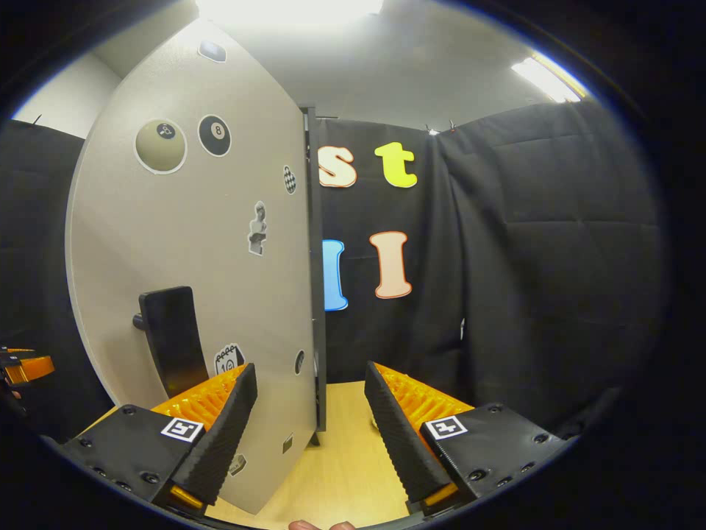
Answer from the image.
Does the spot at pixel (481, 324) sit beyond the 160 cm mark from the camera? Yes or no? No.
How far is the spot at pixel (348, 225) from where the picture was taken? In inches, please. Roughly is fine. 35
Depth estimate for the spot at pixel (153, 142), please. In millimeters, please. 89
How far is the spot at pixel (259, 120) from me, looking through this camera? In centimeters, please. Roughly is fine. 22
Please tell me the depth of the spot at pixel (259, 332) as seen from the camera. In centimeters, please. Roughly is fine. 22
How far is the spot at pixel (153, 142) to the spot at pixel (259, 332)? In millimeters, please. 221
